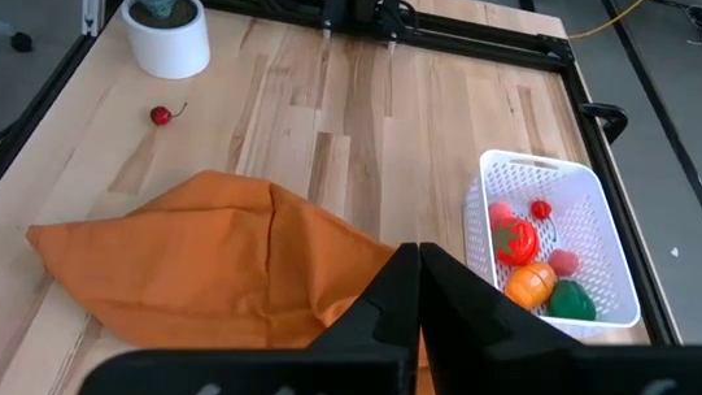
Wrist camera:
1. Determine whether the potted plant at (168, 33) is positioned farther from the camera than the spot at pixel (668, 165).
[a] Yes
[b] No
b
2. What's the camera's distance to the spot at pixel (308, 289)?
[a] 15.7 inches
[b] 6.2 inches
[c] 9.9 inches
a
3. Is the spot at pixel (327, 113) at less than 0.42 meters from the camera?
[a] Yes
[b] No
b
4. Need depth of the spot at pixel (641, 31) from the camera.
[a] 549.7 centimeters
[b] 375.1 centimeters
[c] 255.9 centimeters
c
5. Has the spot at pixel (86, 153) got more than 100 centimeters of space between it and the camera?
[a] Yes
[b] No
b
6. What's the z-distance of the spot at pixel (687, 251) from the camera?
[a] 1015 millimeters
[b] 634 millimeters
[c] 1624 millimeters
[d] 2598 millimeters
c
